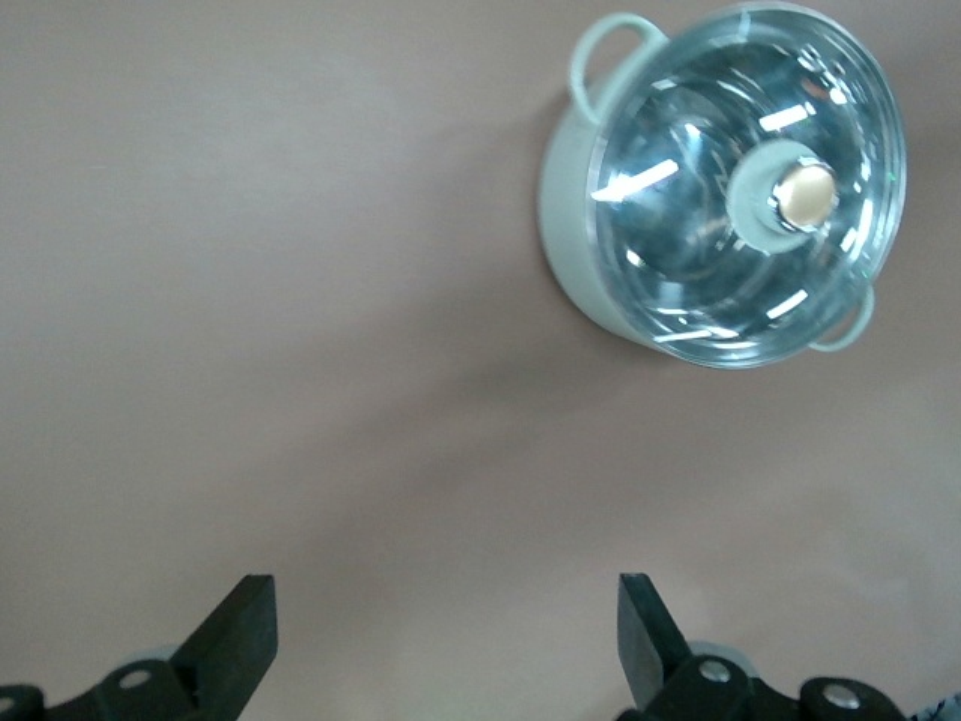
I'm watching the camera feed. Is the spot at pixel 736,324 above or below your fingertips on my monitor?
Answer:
above
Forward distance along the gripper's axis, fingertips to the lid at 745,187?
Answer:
21.0 cm
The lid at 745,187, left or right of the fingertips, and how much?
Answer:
17.2 cm right
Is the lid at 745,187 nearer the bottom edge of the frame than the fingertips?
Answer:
no
